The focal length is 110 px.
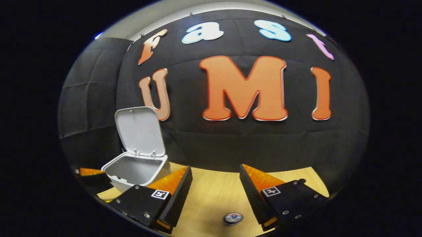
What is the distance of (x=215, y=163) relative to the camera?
52.9 cm

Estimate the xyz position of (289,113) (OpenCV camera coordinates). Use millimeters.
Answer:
(318, -38, 345)

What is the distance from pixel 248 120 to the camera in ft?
1.33

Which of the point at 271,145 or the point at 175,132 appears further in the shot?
the point at 175,132

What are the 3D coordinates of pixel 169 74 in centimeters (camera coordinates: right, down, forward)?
(-21.0, -27.3, 45.2)

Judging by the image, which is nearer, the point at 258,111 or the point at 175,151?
the point at 258,111

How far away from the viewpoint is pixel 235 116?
0.42 m

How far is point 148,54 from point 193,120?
0.61 m

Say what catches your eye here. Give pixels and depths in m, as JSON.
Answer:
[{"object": "tabletop", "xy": [214, 190], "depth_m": 0.402}]

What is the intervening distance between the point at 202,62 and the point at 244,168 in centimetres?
45.3

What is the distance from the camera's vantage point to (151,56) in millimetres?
474

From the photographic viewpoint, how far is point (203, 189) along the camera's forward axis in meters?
0.41

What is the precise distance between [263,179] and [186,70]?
50.4 cm

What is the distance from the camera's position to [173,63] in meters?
0.43

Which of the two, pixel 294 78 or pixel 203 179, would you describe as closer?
pixel 294 78

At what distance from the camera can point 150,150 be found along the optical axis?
0.31 m

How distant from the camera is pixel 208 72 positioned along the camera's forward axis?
1.288 ft

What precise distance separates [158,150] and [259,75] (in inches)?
18.80
